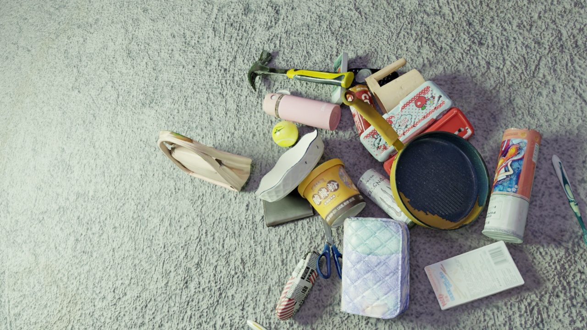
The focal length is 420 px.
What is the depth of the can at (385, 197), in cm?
89.8
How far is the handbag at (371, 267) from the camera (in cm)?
84.3
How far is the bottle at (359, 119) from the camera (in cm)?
98.1
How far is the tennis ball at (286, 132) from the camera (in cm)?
104.9
